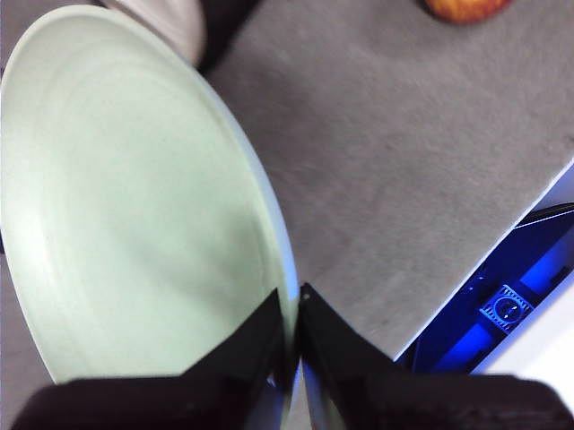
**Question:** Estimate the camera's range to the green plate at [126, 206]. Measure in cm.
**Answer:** around 18.9 cm

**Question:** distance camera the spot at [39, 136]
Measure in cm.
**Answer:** around 20.2 cm

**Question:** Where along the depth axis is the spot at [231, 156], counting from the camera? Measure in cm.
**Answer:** around 12.4 cm

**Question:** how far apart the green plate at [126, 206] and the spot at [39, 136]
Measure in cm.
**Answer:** around 6.0 cm

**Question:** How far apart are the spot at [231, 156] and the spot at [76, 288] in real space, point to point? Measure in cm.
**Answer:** around 14.9 cm

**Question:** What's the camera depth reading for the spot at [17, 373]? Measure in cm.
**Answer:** around 39.7 cm

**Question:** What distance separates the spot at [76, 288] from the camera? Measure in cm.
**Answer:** around 22.0 cm

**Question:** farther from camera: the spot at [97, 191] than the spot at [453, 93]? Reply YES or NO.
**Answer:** NO

